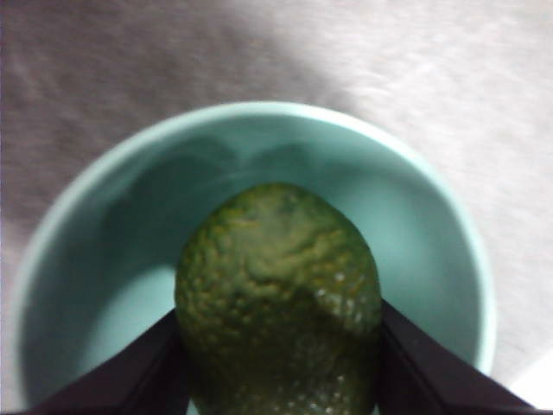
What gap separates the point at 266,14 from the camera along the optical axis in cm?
14.2

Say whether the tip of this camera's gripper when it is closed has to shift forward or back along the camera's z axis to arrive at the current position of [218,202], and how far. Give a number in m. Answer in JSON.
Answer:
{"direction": "forward", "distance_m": 0.020}

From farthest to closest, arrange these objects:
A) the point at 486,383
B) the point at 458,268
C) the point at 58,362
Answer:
the point at 458,268, the point at 58,362, the point at 486,383

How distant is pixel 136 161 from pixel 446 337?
0.358ft

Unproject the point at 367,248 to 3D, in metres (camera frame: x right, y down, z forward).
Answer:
(0.020, 0.010, 0.091)

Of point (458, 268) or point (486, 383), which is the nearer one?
point (486, 383)

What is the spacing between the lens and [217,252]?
0.08m

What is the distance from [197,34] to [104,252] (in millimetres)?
81

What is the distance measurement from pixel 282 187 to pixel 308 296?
0.03m

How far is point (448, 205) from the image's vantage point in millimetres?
122

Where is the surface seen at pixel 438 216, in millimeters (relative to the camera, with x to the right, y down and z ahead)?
(48, 3, 122)

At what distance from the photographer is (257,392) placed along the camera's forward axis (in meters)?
0.08

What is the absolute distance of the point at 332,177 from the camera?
0.13 metres

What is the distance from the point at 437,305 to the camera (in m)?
0.13

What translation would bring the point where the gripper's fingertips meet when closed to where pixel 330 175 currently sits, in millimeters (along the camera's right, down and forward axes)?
(15, -40, 9)

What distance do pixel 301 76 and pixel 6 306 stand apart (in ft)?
0.45

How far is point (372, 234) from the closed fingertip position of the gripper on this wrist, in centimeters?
4.1

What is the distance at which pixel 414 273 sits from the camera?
0.13m

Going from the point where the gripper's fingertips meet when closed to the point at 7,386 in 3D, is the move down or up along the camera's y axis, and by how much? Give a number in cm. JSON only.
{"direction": "down", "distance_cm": 3.7}

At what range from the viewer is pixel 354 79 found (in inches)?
5.98

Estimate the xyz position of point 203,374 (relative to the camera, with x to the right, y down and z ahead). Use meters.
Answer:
(-0.017, 0.036, 0.085)

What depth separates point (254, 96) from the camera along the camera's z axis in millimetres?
145

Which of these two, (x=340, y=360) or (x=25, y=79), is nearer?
(x=340, y=360)

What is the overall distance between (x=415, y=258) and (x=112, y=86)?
0.390 feet

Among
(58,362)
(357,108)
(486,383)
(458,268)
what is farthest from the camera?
(357,108)

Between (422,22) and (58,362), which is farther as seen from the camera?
(422,22)

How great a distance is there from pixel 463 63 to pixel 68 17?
14.7 cm
